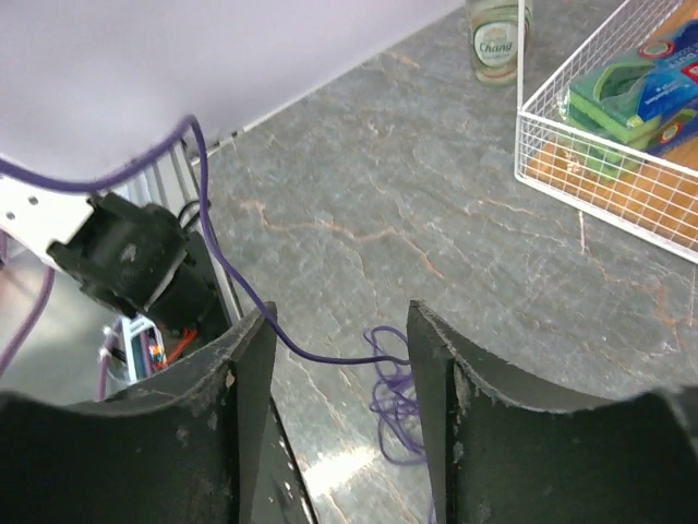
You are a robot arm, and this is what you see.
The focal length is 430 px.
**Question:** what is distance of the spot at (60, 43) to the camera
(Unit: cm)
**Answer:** 49.1 cm.

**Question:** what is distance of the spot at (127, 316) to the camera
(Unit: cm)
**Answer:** 35.6 cm.

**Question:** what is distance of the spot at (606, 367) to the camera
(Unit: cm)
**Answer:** 30.6 cm.

